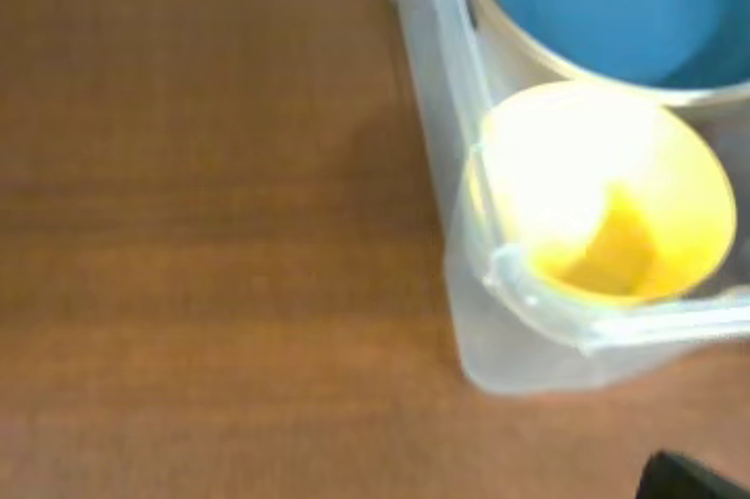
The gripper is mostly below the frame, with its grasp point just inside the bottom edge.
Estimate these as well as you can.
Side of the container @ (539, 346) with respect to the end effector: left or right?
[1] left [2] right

2

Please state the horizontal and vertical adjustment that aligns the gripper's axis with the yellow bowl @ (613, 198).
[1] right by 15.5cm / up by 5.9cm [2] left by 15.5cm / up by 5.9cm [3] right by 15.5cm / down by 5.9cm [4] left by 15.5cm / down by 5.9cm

3

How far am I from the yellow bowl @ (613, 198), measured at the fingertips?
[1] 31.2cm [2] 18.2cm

1

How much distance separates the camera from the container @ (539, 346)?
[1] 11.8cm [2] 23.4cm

2

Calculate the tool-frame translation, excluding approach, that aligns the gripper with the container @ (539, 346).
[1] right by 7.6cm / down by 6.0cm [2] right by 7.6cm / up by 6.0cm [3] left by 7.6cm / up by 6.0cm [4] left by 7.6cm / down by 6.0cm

1

